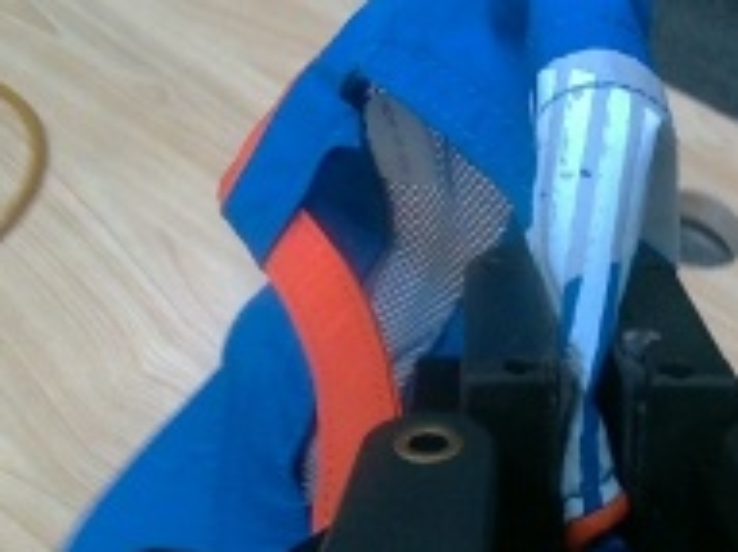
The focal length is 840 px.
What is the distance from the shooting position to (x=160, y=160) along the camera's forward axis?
39.3cm

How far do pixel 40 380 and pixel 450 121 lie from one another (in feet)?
0.820

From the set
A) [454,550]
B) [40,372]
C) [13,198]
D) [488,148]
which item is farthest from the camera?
[13,198]

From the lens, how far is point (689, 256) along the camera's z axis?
35.6cm

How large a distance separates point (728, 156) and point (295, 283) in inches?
13.67

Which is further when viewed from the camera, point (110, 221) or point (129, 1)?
point (129, 1)

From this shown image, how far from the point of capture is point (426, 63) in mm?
118

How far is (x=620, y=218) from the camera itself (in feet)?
0.302

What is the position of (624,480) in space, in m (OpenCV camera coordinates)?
(0.025, 0.020, 0.080)

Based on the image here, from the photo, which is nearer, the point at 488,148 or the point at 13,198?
the point at 488,148

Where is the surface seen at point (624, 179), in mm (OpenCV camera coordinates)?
(29, -11, 93)

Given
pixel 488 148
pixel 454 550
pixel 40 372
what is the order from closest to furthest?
pixel 454 550 < pixel 488 148 < pixel 40 372

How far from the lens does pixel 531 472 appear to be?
75 mm

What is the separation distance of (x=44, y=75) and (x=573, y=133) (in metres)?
0.392

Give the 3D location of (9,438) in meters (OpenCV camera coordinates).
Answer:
(-0.120, 0.055, 0.302)

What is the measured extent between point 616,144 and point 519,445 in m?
0.038

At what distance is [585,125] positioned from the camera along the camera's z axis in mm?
94

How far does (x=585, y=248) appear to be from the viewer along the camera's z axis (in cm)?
9.1

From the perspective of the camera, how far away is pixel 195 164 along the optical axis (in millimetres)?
392

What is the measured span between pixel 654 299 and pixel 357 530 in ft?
0.152

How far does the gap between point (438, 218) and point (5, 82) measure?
14.53 inches

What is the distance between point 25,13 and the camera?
18.38 inches

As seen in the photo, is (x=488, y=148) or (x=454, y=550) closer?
(x=454, y=550)
